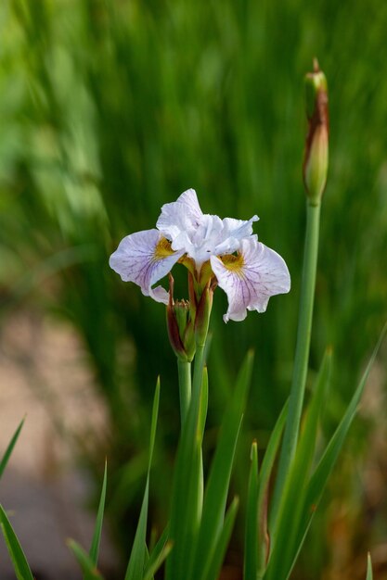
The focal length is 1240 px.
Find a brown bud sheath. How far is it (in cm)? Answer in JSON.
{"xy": [316, 135], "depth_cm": 76.6}
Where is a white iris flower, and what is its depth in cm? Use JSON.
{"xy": [204, 258], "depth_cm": 72.0}
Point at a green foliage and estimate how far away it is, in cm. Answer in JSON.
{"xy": [142, 523], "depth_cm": 73.7}
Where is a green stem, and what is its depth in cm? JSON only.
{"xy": [298, 359], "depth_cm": 74.8}
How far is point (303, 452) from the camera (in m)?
0.724
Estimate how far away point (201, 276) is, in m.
0.726
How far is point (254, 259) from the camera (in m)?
0.715
